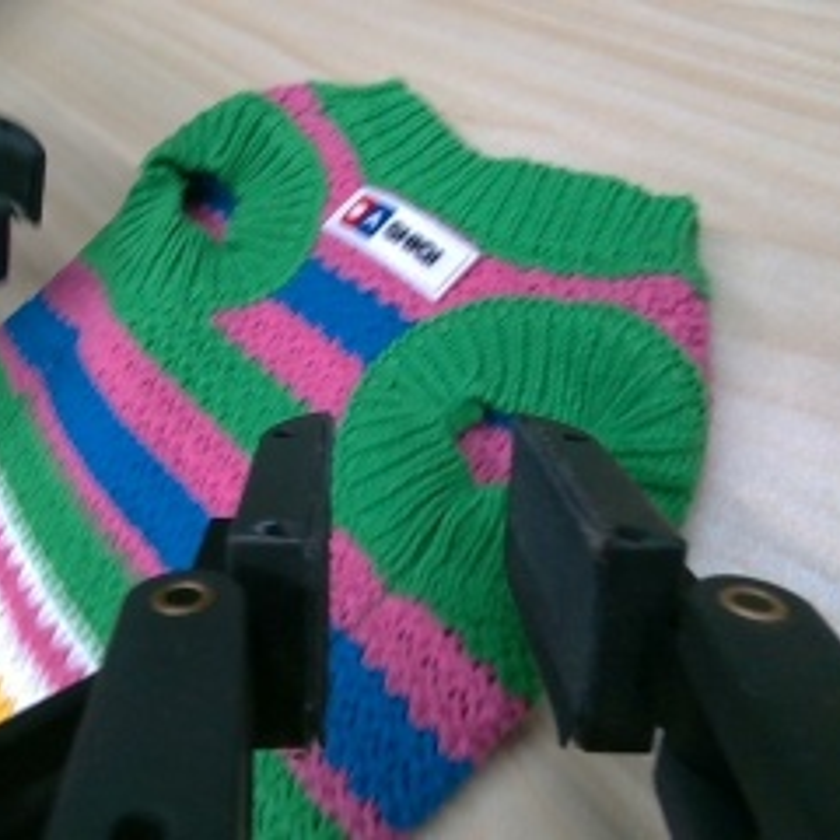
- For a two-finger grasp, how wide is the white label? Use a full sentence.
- The width of the white label is 0.5 inches.
